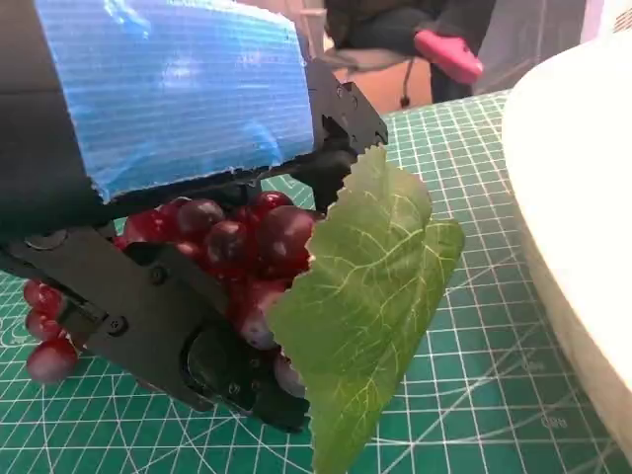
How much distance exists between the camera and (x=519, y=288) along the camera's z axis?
190mm

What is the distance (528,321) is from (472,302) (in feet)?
0.084

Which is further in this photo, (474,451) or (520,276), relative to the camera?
(520,276)

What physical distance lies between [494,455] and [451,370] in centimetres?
3.6

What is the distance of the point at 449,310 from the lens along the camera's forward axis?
19.0cm

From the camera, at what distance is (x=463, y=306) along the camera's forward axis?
19.0 centimetres

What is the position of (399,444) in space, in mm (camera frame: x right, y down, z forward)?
(33, 79, 148)

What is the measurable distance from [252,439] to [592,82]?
212 mm

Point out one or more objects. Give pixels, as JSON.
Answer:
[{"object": "grapes", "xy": [231, 247]}, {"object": "leaf", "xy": [370, 295]}]

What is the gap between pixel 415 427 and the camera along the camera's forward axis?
151 millimetres

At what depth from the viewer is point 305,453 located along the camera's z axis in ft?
0.499

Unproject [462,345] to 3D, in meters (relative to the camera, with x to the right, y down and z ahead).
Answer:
(0.067, 0.048, 0.174)

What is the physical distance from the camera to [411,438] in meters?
0.148

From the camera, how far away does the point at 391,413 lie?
0.158m

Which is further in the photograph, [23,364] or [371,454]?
[23,364]

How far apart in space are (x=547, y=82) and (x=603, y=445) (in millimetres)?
136

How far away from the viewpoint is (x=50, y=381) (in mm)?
202
